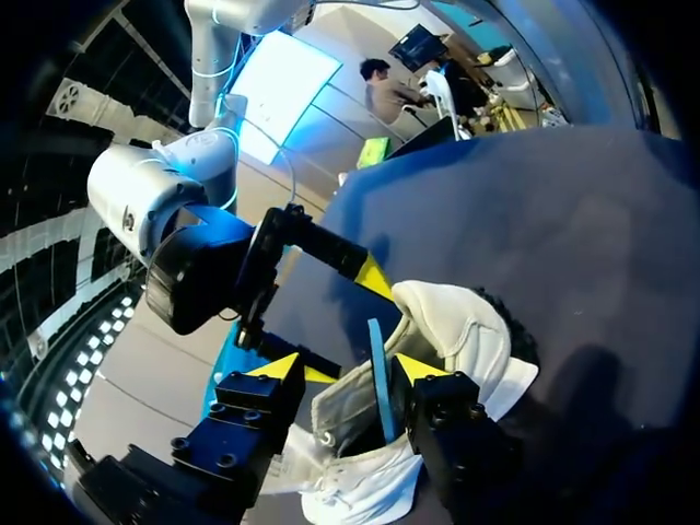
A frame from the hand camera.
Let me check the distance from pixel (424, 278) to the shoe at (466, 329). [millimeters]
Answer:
187 mm
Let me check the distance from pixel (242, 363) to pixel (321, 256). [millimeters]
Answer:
453 mm
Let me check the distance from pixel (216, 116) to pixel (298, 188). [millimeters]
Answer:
1732 mm
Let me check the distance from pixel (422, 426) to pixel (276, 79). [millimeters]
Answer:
1942 mm
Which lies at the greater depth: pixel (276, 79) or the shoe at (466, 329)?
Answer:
pixel (276, 79)
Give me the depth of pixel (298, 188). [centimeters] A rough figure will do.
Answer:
210 cm
